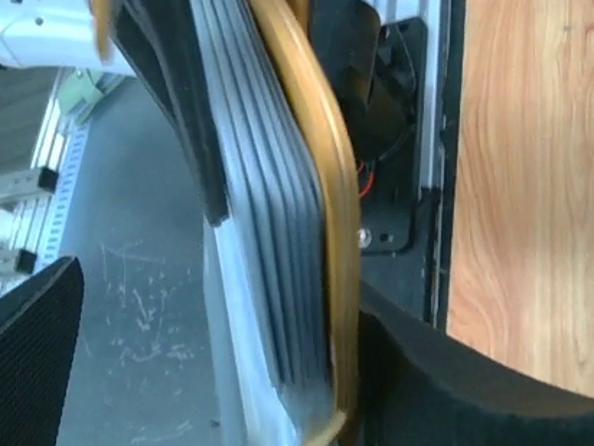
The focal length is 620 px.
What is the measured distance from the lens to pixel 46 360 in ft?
0.366

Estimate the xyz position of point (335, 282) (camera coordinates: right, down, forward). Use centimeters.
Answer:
(0.6, 0.9, 9.8)

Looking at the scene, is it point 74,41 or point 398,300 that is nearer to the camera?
point 74,41

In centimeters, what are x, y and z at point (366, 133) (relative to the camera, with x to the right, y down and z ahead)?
(4.8, -6.3, 44.1)

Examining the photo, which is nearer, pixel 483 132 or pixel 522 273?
pixel 522 273

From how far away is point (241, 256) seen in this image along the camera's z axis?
0.091 metres

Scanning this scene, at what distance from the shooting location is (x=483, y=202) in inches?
17.20

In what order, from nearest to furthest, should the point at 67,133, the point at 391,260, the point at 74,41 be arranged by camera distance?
1. the point at 74,41
2. the point at 391,260
3. the point at 67,133

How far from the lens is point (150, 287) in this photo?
59.9cm

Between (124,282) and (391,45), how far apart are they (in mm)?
346

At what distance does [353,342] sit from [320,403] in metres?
0.011

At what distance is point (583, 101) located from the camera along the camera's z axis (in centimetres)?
42.1

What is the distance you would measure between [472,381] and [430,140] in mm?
413

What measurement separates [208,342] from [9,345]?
0.451 m

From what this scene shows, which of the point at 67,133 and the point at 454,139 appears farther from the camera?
the point at 67,133

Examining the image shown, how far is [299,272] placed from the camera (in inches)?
3.68

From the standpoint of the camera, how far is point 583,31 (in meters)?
0.437

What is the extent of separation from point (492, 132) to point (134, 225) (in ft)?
1.223

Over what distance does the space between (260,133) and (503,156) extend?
1.249 feet

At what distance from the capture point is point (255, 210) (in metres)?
0.088

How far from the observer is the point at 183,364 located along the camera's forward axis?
54.3 centimetres

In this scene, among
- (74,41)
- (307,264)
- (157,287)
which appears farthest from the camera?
(157,287)

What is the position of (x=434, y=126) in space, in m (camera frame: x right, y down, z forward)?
(0.102, -0.074, 0.480)
